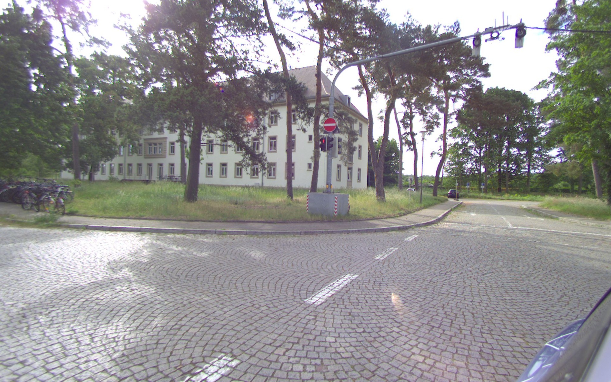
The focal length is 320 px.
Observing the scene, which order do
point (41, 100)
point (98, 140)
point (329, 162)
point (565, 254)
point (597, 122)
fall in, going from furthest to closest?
point (98, 140) → point (329, 162) → point (41, 100) → point (597, 122) → point (565, 254)

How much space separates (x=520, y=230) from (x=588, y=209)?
14.6 m

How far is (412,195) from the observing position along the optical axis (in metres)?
22.1

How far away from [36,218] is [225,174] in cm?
3698

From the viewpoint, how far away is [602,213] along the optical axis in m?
18.4

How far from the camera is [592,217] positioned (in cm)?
1804

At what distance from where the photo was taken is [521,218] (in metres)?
17.1

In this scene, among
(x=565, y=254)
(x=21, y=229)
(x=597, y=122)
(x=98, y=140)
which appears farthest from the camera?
(x=98, y=140)

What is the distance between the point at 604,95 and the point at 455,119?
21614 millimetres

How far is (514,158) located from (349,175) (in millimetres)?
57671

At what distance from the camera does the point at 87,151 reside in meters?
45.6

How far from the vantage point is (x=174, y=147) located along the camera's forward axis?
52.9 m

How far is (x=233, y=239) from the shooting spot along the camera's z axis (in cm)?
844

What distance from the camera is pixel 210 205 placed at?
1452 centimetres

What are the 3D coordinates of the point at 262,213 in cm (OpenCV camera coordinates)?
(-153, 99, 1234)

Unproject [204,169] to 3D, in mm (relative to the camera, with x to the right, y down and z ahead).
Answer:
(-15146, -2715, 49462)

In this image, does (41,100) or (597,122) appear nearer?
(597,122)

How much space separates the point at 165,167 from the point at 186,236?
50151 millimetres

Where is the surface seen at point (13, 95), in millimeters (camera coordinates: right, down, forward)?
(-16330, -4999, 17946)

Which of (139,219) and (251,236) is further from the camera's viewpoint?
(139,219)

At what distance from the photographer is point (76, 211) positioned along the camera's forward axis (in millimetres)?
12439

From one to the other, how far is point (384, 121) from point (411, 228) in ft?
31.1
